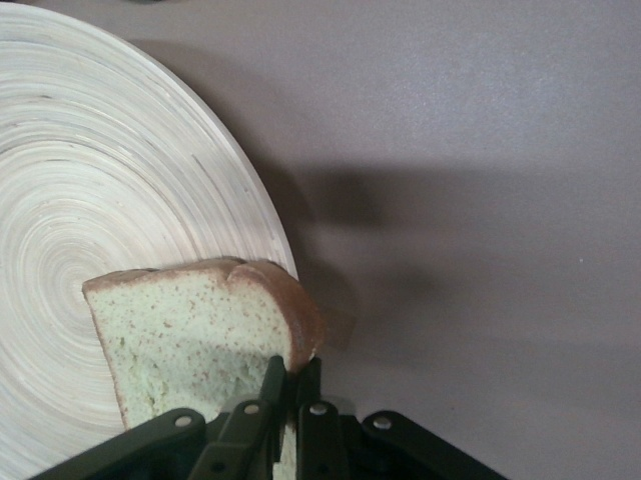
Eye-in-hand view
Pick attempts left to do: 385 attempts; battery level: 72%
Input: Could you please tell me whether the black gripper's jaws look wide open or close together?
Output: The gripper's jaws look close together.
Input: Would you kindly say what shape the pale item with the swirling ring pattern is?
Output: It is round.
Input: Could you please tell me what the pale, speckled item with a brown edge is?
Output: A slice of bread
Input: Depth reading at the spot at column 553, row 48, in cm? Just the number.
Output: 15.9
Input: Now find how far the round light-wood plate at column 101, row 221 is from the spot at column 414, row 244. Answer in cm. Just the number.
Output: 17.4
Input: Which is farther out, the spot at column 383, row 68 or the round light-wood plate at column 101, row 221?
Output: round light-wood plate at column 101, row 221
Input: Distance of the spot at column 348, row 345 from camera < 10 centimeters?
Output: no
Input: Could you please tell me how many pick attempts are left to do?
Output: There are 385 attempts left to do.
